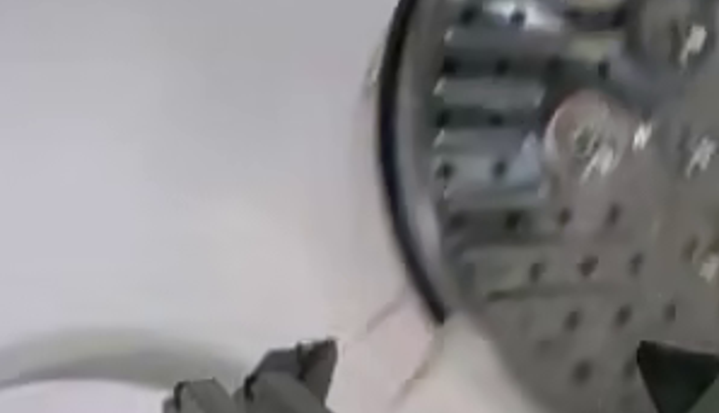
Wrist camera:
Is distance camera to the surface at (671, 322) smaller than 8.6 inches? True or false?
False.
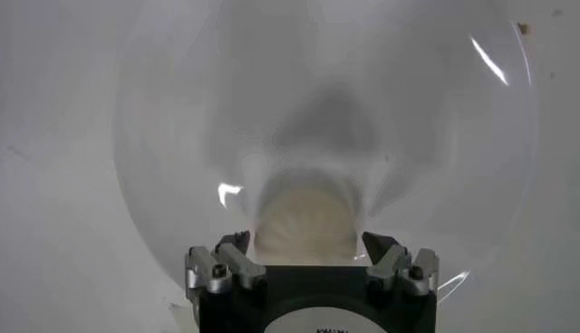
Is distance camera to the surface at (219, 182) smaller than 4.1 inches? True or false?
False.
